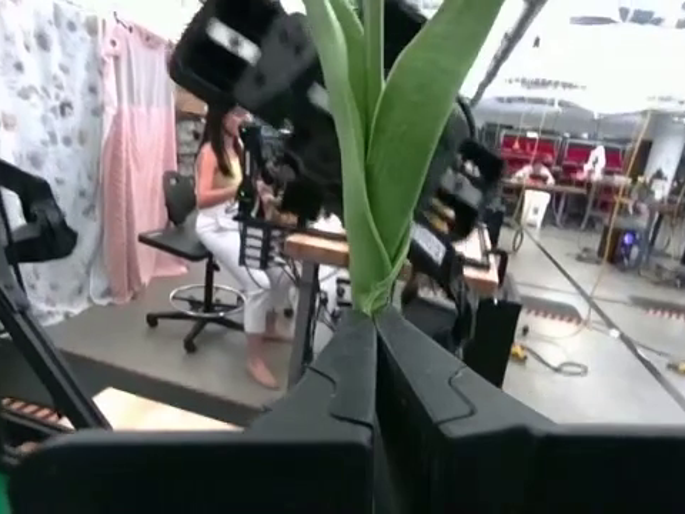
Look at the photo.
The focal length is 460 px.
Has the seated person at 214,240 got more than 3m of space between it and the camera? No.
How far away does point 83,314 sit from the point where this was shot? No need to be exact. Around 2.7m.
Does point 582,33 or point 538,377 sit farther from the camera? Point 582,33.
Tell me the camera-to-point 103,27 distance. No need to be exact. Around 2.6m.
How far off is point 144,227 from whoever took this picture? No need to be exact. Around 3.1m.
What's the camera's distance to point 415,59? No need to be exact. Around 0.1m.
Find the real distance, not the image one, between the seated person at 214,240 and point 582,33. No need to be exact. Around 4.5m.
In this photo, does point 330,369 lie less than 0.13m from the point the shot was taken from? Yes.
